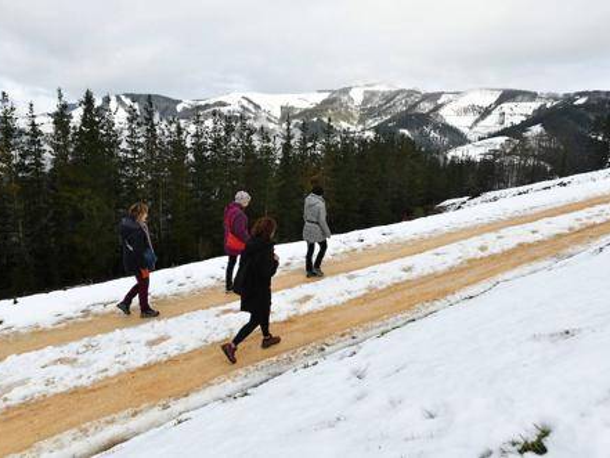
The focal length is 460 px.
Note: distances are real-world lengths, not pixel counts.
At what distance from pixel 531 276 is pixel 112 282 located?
10075 mm

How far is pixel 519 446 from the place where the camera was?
344 centimetres

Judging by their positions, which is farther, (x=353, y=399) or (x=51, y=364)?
(x=51, y=364)

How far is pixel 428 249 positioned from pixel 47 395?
426 inches

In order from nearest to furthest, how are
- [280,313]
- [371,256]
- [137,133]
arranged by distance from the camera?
1. [280,313]
2. [371,256]
3. [137,133]

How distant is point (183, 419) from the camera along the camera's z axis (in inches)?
241

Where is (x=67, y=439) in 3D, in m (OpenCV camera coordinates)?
(-3.10, 2.74, 5.94)

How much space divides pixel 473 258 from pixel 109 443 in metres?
10.5

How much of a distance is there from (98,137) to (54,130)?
10.8ft

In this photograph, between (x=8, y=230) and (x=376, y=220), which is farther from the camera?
(x=376, y=220)

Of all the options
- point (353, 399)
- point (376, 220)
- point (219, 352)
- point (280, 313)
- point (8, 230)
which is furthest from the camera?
point (376, 220)

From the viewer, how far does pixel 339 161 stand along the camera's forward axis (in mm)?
56748

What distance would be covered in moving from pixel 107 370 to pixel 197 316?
2.33 metres

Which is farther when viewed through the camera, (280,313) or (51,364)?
(280,313)

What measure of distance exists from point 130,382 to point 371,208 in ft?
167

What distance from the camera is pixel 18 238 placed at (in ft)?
108

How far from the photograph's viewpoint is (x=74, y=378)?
7449 mm

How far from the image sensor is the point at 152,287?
11.8 meters

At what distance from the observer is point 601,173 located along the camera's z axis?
44.4 meters

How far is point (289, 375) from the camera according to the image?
22.8 feet

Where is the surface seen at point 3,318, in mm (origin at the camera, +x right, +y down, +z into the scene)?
(-6567, 1957, 9857)

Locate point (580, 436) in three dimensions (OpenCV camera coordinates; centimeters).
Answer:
(188, 142, 327)

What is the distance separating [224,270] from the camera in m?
13.0
